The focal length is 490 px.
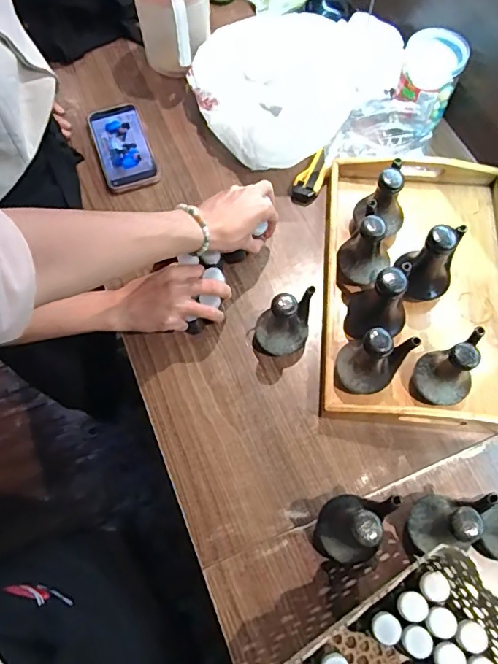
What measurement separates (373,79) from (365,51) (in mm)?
42

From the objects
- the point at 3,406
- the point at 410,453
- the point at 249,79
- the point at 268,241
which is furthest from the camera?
the point at 3,406

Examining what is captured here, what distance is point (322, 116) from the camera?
804mm

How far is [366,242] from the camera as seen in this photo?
60.4 centimetres

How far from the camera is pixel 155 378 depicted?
626mm

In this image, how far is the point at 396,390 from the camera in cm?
60.9

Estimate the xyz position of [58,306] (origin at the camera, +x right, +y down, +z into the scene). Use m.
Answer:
(-0.217, -0.029, 0.558)

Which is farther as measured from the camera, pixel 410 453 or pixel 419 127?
pixel 419 127

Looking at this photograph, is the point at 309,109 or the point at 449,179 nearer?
the point at 449,179

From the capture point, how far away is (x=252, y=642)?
1.663 feet

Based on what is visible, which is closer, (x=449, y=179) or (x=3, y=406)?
(x=449, y=179)

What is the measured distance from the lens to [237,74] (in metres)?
0.80

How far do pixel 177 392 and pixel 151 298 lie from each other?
12.4cm

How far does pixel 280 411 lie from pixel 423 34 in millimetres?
579

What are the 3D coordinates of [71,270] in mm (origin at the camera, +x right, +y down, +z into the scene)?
(-151, -53, 419)

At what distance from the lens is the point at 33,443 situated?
1416 mm

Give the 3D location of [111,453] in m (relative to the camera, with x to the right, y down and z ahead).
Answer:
(-0.395, 0.349, 1.406)

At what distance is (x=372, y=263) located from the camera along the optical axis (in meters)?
0.64

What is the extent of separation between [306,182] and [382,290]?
26.0 cm

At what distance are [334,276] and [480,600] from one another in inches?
15.54

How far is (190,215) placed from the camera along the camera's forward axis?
0.55m

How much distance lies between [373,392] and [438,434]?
0.319 ft

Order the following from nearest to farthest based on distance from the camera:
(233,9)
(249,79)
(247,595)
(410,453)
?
(247,595)
(410,453)
(249,79)
(233,9)
